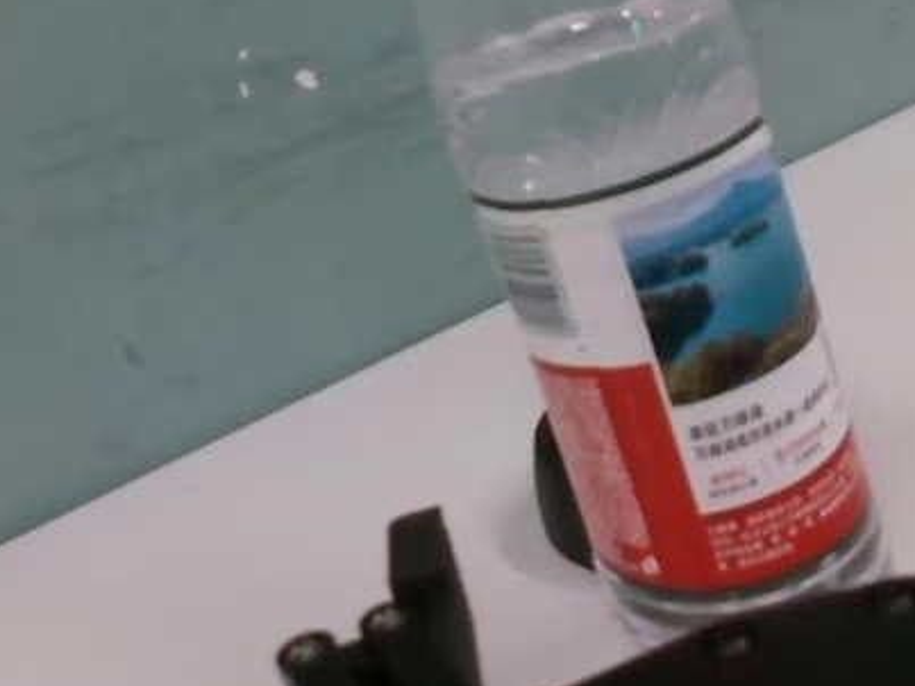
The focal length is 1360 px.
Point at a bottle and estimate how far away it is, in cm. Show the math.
Location: (605, 128)
Endpoints: (461, 175), (754, 93)
Size in pixels = √((754 - 461)² + (175 - 93)²) = 304 px
Real size ≈ 6.0 cm
Distance from the camera = focal length · real size / size in pixels = 1360 · 6.0 / 304 = 26.8 cm
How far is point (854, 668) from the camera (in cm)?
13.3
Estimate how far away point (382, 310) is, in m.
0.58
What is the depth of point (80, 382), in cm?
53.2
